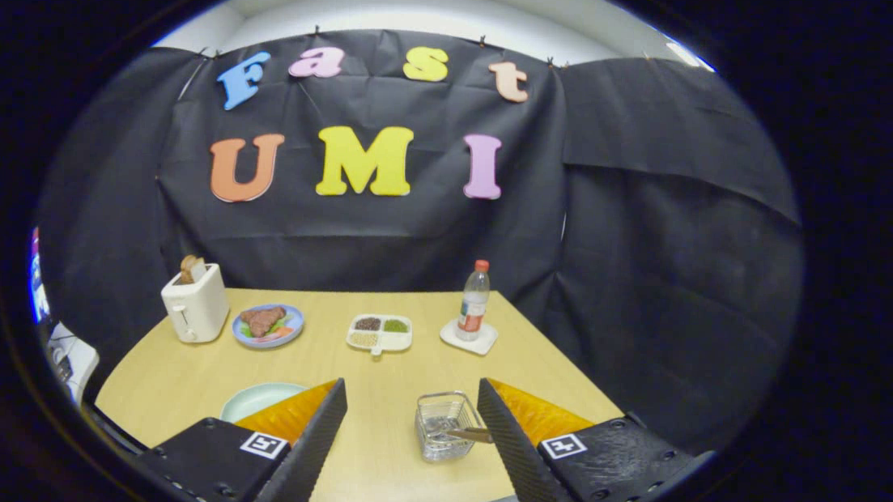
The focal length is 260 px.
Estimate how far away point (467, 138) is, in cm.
87.9
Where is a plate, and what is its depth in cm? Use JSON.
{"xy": [293, 316], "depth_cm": 64.9}
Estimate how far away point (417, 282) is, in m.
1.054
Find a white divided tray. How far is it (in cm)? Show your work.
Position in the image: (376, 340)
Edges: (346, 334), (411, 334)
Size in pixels = 411 - 346 = 65 px
Physical size ~ 15.9 cm
Depth = focal length * physical size / size in pixels = 260 * 15.9 / 65 = 63.6 cm
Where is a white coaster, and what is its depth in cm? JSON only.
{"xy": [483, 342], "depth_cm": 62.0}
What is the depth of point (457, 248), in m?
1.039
